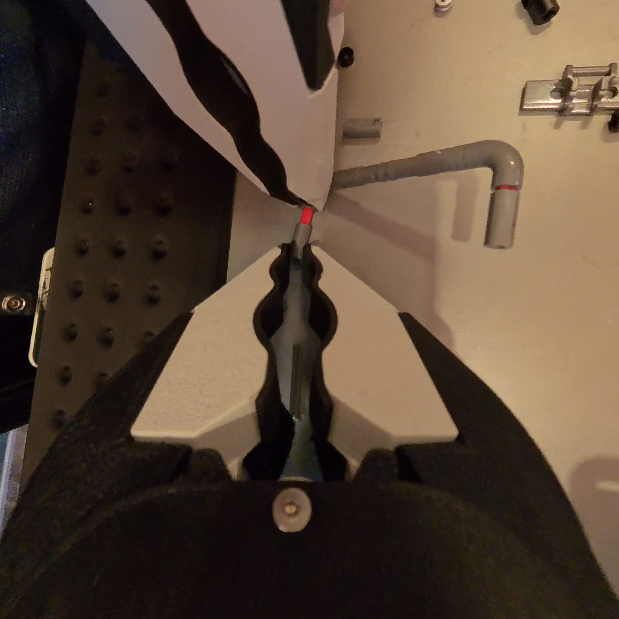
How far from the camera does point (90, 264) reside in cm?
16.2

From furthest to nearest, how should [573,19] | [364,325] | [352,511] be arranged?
1. [573,19]
2. [364,325]
3. [352,511]

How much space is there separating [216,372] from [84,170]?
0.159 meters

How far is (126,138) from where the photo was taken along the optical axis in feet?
0.522

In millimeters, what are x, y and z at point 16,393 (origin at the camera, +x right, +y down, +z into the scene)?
(-175, 49, 198)

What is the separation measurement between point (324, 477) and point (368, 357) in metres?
0.088

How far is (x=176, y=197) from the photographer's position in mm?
152

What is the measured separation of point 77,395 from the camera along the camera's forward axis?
160 mm

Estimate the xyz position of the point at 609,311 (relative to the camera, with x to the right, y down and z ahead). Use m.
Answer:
(0.106, 0.000, 0.123)

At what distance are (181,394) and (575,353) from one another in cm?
13.4

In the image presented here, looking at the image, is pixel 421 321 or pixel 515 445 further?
pixel 421 321

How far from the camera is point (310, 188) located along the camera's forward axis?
127 mm

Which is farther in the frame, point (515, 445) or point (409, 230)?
point (409, 230)

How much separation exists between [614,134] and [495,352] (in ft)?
0.301

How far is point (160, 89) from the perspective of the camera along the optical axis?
4.13 inches

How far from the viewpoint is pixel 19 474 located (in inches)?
53.61

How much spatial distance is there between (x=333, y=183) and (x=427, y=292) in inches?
2.52

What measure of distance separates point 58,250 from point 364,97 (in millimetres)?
172

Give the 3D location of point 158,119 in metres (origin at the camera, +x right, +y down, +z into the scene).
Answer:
(-0.075, -0.095, 0.155)

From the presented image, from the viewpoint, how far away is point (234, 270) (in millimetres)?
163

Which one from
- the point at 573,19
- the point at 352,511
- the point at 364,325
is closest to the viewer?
the point at 352,511

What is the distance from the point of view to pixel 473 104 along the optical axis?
0.136 metres

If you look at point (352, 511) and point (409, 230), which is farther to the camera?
point (409, 230)
